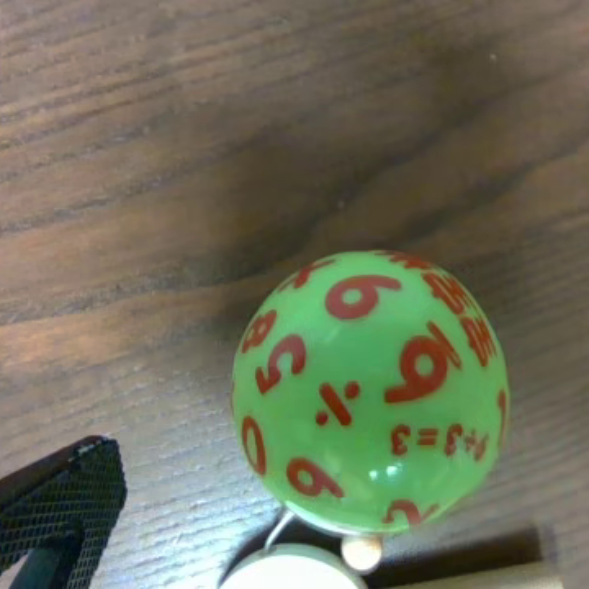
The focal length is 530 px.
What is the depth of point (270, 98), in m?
0.171
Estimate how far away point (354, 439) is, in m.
0.098
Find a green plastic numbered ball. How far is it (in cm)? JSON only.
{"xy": [368, 393], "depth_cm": 9.8}
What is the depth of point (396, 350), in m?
0.100
